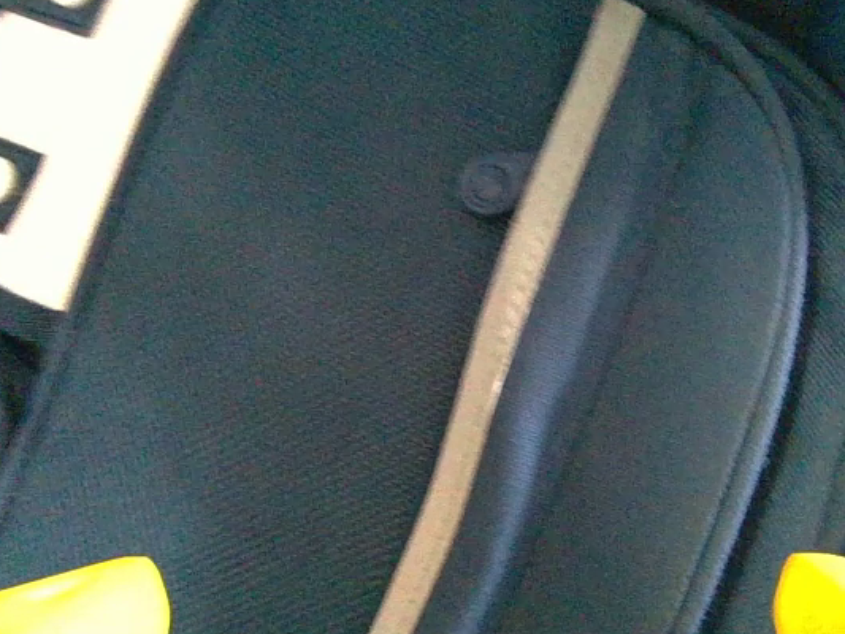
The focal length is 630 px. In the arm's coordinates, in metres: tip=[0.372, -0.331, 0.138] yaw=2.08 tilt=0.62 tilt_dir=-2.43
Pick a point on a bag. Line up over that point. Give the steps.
Bag: pixel (463, 469)
Spot straight below the gripper: (495, 554)
Error right in the image ≈ -0.006 m
Error up in the image ≈ 0.017 m
Image right, in the arm's axes = (cos(yaw), sin(yaw)) = (cos(2.08), sin(2.08)) = (-0.487, 0.873)
Image up, in the arm's axes = (-sin(yaw), cos(yaw)) = (-0.873, -0.487)
Move = error right × image right + error up × image up = -0.006 × (-0.487, 0.873) + 0.017 × (-0.873, -0.487) = (-0.012, -0.014) m
New position = tip + move = (0.372, -0.331) + (-0.012, -0.014) = (0.360, -0.345) m
Distance to move = √((-0.012)² + (-0.014)²) = 0.018 m
Lined up to begin with (within 0.02 m)? 0.018 < 0.02, so yes
